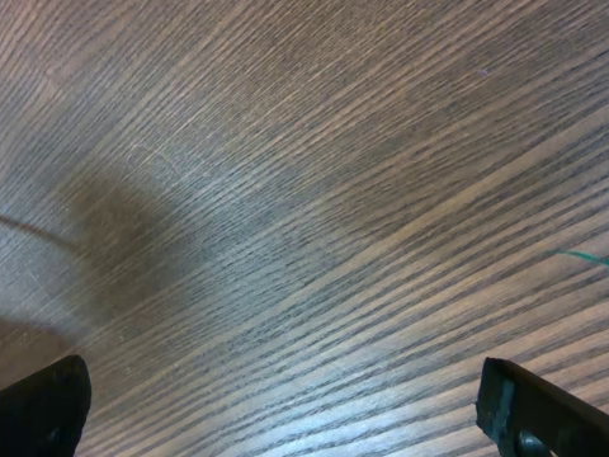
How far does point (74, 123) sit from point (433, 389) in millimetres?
178

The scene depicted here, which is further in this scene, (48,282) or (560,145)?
(48,282)

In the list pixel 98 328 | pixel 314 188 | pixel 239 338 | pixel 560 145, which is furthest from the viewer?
pixel 98 328

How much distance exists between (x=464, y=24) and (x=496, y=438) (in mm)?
110

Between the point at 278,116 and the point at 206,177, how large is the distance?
0.123 ft

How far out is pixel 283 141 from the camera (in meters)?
0.145

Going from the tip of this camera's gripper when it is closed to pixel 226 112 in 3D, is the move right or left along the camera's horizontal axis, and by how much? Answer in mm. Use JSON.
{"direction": "left", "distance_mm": 25}

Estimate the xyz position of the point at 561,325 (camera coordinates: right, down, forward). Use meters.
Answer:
(0.082, 0.031, 0.133)

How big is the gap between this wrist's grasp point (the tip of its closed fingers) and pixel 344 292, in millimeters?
61

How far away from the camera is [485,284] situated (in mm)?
137

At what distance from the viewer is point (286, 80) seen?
0.457 ft

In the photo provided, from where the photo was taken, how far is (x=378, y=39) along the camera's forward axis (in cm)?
12.8

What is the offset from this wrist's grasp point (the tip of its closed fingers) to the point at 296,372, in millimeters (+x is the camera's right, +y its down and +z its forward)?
(0, 24, 72)

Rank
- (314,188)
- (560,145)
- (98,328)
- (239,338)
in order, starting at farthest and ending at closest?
(98,328)
(239,338)
(314,188)
(560,145)

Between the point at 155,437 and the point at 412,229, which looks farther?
the point at 155,437

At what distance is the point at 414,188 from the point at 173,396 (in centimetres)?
14.5

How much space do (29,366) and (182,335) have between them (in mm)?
107

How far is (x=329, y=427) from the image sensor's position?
0.553ft

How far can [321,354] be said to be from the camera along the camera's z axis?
0.161 metres

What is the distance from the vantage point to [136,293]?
182 millimetres

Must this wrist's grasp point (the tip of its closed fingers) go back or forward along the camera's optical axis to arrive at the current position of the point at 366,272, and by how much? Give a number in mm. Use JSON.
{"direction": "forward", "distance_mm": 53}

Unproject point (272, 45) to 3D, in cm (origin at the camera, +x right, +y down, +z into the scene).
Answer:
(-1.1, -6.2, 13.8)

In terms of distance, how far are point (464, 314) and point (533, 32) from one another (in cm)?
8.8

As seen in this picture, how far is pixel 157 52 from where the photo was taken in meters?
0.151

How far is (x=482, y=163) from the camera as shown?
0.128 metres

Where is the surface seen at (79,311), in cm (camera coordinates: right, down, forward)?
(-11.0, 4.1, 19.6)
